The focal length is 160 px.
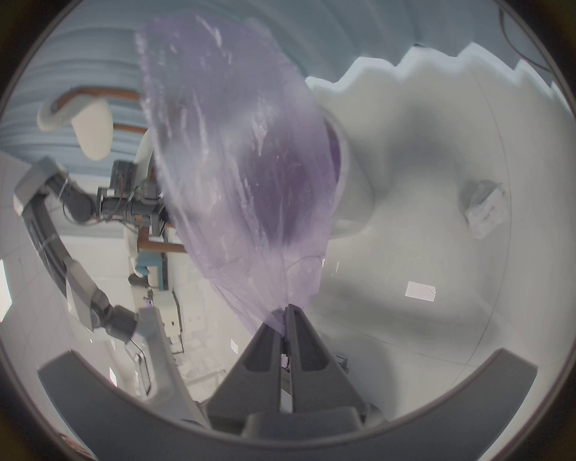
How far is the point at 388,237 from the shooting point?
0.980 feet

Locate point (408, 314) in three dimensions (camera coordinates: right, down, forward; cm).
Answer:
(25.5, 17.5, 25.0)

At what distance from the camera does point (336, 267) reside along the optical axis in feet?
1.24

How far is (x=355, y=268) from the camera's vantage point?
1.125 feet

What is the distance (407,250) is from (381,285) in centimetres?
9.5

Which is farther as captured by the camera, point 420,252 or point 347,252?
point 347,252

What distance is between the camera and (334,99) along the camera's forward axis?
37.8 cm

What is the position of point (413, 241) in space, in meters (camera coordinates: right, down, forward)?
(0.257, 0.021, 0.262)

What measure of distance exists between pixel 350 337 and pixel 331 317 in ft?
0.24

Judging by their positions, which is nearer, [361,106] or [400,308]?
[400,308]

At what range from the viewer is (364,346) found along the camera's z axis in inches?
11.88

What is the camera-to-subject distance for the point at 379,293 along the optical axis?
299 mm

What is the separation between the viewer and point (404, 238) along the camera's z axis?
0.27m

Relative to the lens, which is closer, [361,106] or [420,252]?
[420,252]

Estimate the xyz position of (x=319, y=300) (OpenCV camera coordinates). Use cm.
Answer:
(8.8, 19.1, 40.5)

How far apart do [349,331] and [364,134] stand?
0.50 metres

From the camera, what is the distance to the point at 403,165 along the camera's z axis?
274 millimetres

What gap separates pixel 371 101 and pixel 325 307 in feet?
1.87

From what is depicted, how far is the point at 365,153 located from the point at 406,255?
25.6cm

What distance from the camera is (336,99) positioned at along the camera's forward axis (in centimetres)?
37.3

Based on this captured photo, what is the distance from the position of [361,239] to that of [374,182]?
5.44 inches
